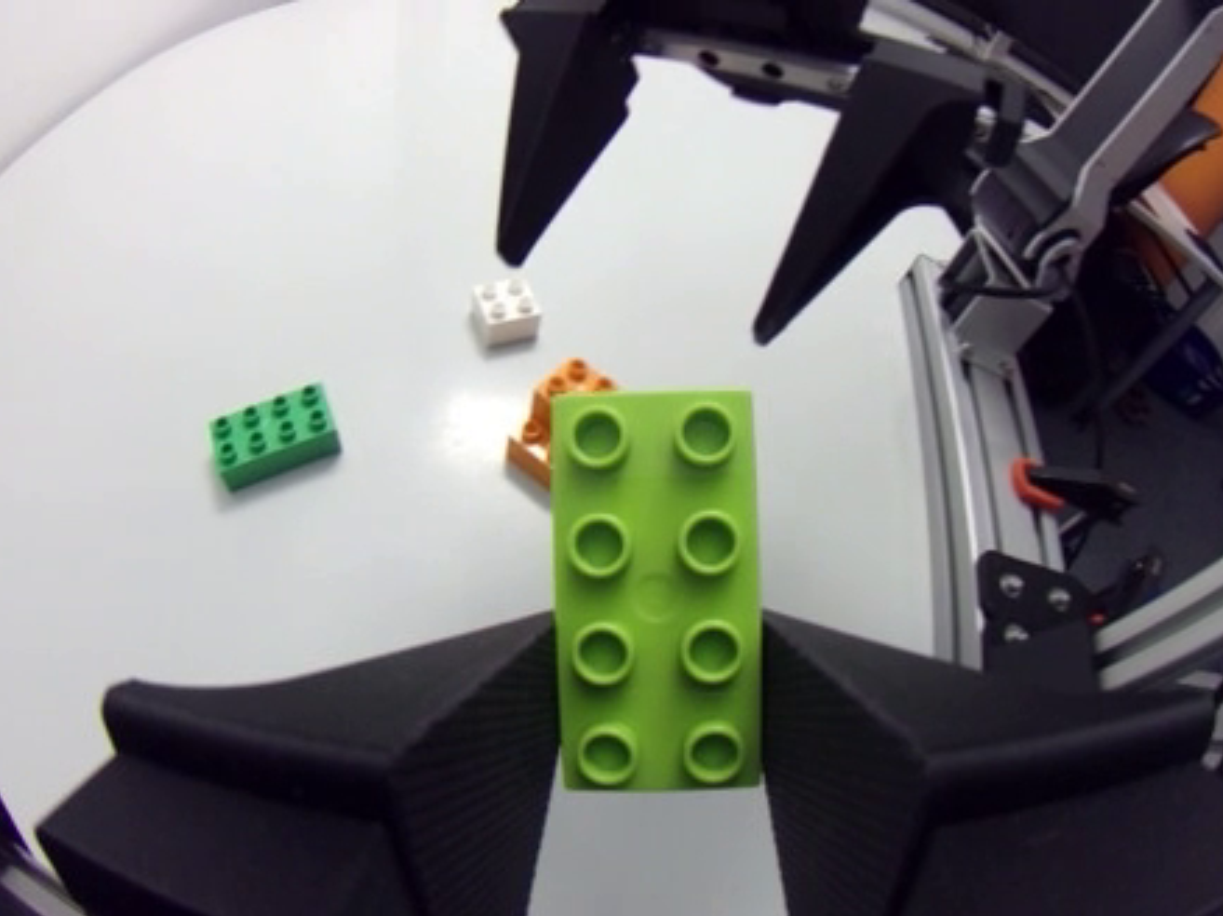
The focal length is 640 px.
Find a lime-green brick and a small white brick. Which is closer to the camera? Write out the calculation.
Lime-green brick: at (660, 585), depth ≈ 9.6 cm
Small white brick: at (506, 311), depth ≈ 33.6 cm
Depths: 9.6 < 33.6
Closer: lime-green brick
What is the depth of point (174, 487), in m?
0.247
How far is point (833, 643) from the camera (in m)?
0.078
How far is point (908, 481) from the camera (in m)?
0.373
